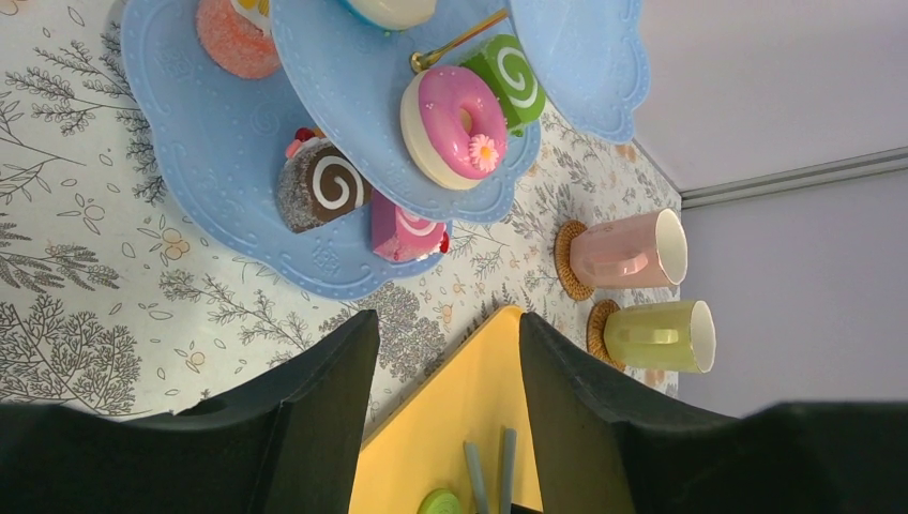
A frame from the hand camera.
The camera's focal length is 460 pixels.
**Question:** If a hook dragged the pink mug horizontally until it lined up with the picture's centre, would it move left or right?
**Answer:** left

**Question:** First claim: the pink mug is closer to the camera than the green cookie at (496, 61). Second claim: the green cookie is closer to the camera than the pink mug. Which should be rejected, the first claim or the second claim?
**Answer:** the first claim

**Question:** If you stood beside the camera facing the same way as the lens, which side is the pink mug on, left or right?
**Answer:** right

